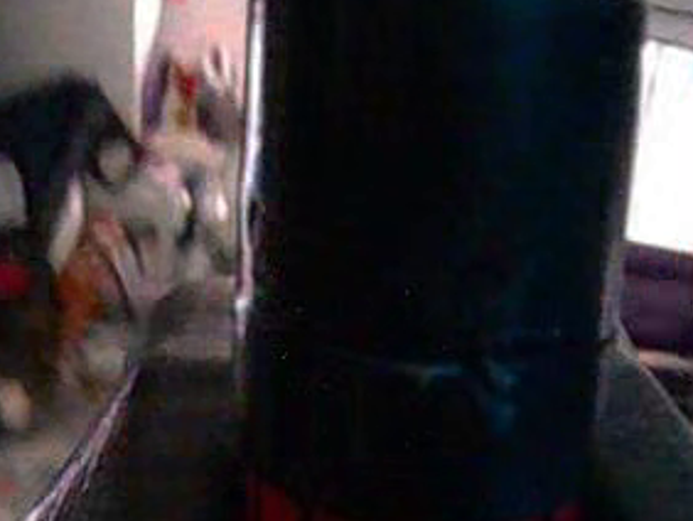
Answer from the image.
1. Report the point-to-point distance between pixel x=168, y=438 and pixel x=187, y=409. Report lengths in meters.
0.003
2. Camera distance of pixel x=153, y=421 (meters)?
0.066
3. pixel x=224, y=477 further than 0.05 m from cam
yes
